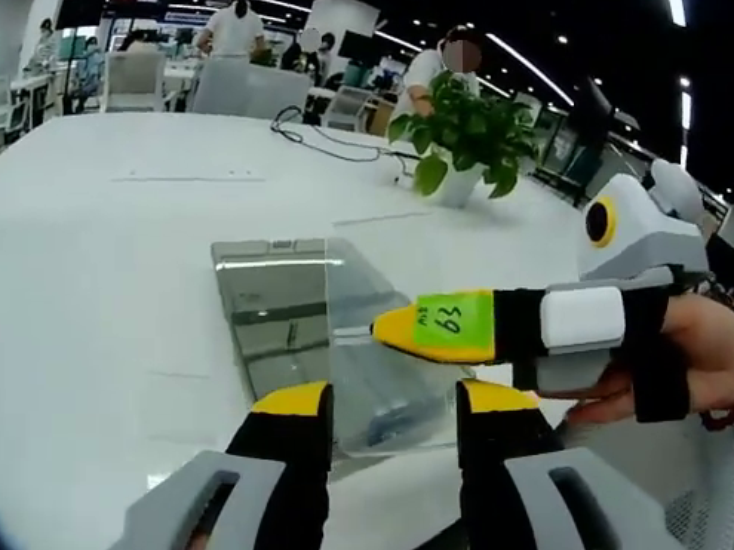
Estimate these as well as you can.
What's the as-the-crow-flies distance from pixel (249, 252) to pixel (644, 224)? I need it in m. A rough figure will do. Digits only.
0.33
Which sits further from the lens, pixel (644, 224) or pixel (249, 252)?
pixel (249, 252)
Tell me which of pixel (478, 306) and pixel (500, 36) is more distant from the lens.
pixel (500, 36)
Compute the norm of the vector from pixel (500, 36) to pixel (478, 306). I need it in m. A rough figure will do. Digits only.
5.89
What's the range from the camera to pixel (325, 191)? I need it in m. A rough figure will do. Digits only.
0.57
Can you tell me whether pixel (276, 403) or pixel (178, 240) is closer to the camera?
pixel (276, 403)
